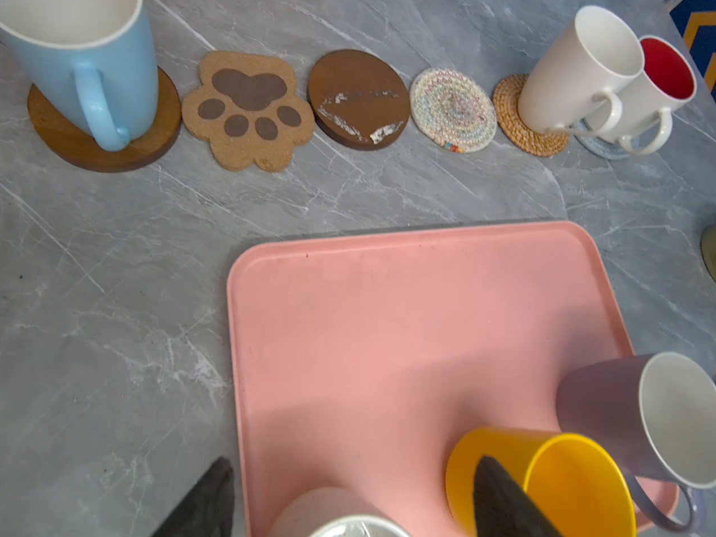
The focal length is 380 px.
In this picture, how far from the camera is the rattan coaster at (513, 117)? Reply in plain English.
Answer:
From the lens, the rattan coaster at (513, 117) is about 446 mm away.
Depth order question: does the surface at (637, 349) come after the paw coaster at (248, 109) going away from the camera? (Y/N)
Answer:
Y
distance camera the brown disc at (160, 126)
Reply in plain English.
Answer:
Seen from the camera, the brown disc at (160, 126) lies at a depth of 319 mm.
